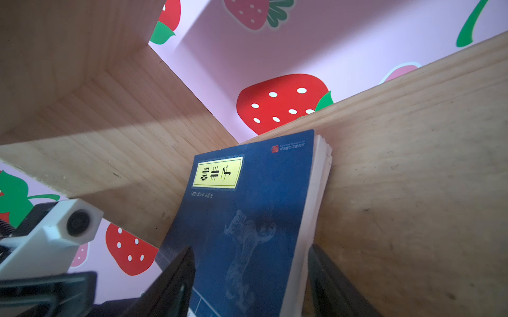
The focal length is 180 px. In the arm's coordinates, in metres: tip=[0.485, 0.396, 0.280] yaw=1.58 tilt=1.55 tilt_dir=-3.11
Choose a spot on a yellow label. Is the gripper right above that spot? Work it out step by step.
Yellow label: pixel (217, 174)
Where the gripper would land: (270, 273)
Error right in the image: about -0.044 m
Error up in the image: about 0.109 m
Image right, in the arm's axes = (cos(yaw), sin(yaw)) = (cos(1.58), sin(1.58)) = (-0.009, 1.000)
Image up, in the arm's axes = (-sin(yaw), cos(yaw)) = (-1.000, -0.009)
Move = error right * image right + error up * image up = -0.044 * (-0.009, 1.000) + 0.109 * (-1.000, -0.009) = (-0.109, -0.045) m
Target = tip + move = (0.485, 0.396) + (-0.109, -0.045) = (0.376, 0.351) m
Distance to move = sqrt((-0.109)^2 + (-0.045)^2) = 0.118 m
Lined up (within 0.02 m)? 0.118 >= 0.02, so no
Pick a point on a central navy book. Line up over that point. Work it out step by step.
Central navy book: pixel (246, 218)
Where the gripper would land: (270, 273)
Error right in the image: about -0.013 m
Error up in the image: about 0.039 m
Image right, in the arm's axes = (cos(yaw), sin(yaw)) = (cos(1.58), sin(1.58)) = (-0.009, 1.000)
Image up, in the arm's axes = (-sin(yaw), cos(yaw)) = (-1.000, -0.009)
Move = error right * image right + error up * image up = -0.013 * (-0.009, 1.000) + 0.039 * (-1.000, -0.009) = (-0.039, -0.013) m
Target = tip + move = (0.485, 0.396) + (-0.039, -0.013) = (0.446, 0.383) m
Distance to move = sqrt((-0.039)^2 + (-0.013)^2) = 0.041 m
Lined up already (within 0.02 m)? 0.041 >= 0.02, so no
